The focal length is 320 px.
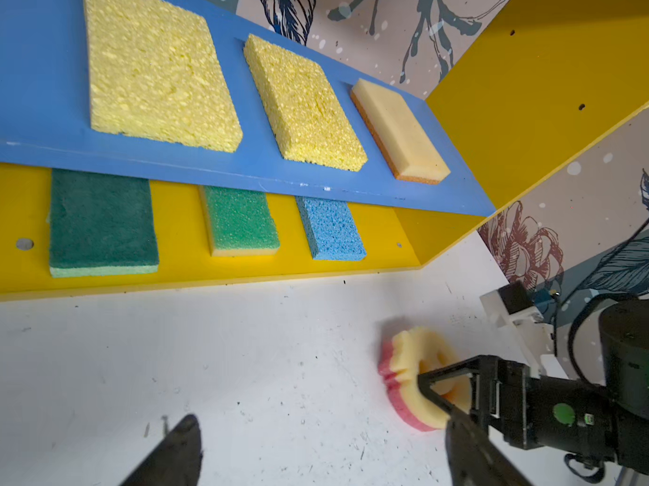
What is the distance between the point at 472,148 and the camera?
1.437 ft

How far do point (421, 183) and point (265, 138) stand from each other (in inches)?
6.93

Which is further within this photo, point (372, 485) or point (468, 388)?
point (468, 388)

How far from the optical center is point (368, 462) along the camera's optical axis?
11.77 inches

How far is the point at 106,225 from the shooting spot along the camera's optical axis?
25.1 centimetres

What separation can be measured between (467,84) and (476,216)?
17.4cm

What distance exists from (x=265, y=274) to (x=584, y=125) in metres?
0.369

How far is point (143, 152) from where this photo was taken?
0.168 m

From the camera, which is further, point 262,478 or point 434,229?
point 434,229

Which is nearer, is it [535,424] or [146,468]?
[146,468]

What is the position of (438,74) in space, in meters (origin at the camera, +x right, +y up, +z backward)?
(0.253, 0.351, -0.712)

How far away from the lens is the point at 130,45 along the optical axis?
0.601 feet

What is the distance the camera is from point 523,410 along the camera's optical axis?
0.896ft

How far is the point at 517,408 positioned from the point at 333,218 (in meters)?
0.265

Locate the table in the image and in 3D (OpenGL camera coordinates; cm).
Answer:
[67, 385], at (-17.4, -9.1, -21.3)

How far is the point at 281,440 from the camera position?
0.881 feet

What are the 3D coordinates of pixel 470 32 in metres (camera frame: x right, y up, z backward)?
(0.297, 0.401, -0.653)

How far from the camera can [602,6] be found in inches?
12.99
